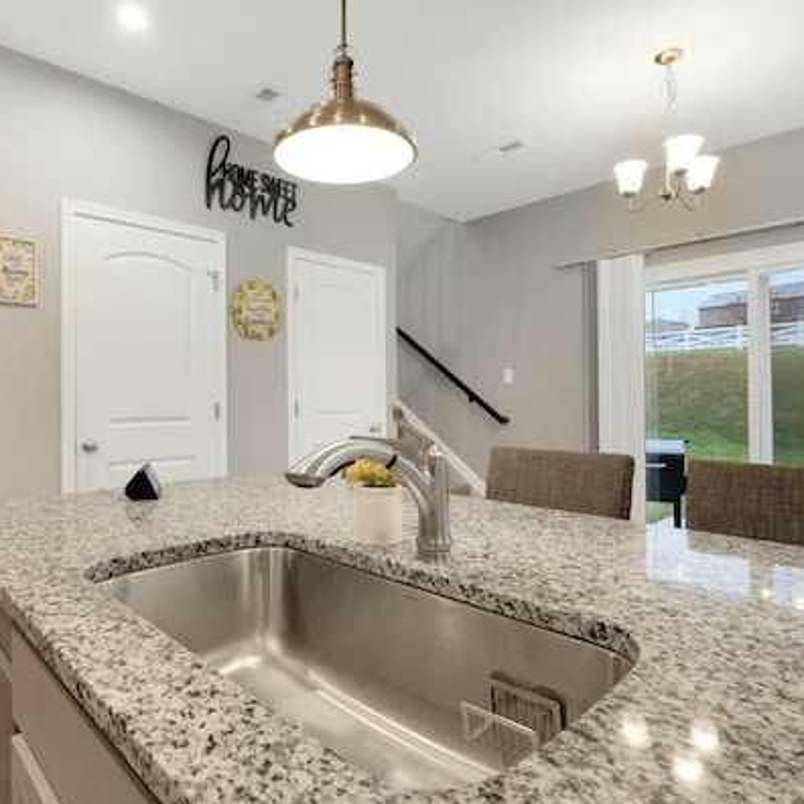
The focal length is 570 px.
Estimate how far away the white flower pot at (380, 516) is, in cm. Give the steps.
Endpoints: (378, 487), (378, 546)
True span ≈ 11.0 cm
Apparent span = 546 − 487 = 59 px
Depth = focal length × true span / apparent span = 570 × 11.0 / 59 = 106.3 cm
